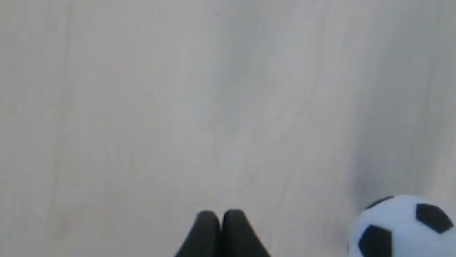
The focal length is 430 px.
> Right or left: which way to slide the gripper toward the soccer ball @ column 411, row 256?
The soccer ball @ column 411, row 256? right.
